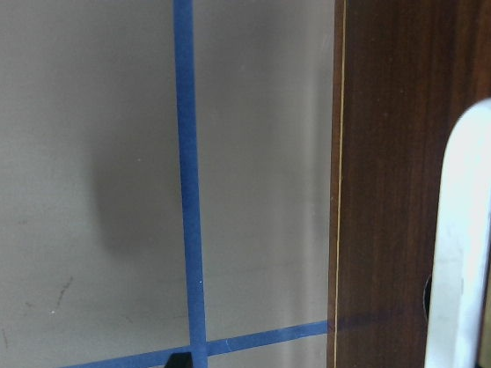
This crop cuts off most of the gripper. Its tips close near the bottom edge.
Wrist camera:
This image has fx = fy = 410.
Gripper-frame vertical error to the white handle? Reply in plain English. It's 8.4 centimeters up.
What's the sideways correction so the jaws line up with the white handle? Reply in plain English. It comes to 4.6 centimeters to the right.
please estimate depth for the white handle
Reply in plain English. 12.0 centimeters, roughly.
